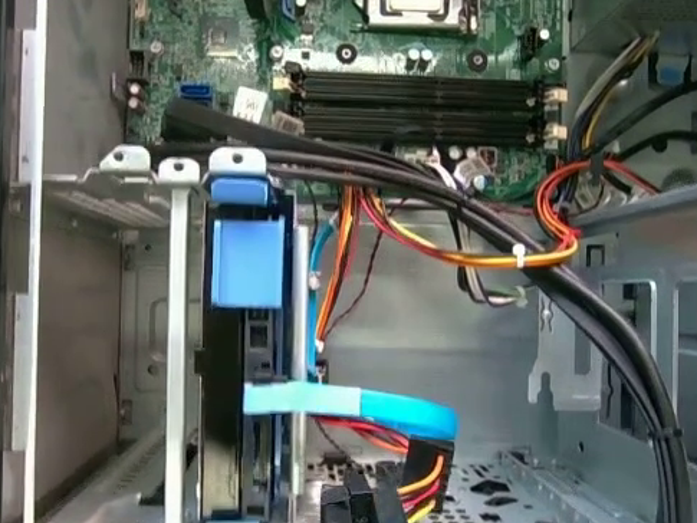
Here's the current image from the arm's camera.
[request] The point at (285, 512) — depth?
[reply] Approx. 7 inches
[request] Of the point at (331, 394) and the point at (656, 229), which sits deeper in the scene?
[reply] The point at (656, 229)
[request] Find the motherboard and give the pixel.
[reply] (414, 20)
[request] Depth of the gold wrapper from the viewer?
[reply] This photo doesn't show any gold wrapper.
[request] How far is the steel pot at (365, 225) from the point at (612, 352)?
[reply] I can't find the steel pot in this picture.
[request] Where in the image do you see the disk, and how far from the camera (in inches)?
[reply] (245, 367), 7 inches
